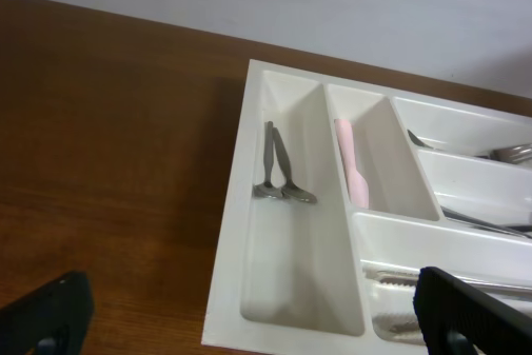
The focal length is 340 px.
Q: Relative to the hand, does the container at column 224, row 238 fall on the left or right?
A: left
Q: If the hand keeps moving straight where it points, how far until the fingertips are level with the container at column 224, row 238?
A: 10.4 centimeters
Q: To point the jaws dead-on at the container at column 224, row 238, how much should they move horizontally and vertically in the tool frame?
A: left: 1.9 centimeters, then down: 6.5 centimeters
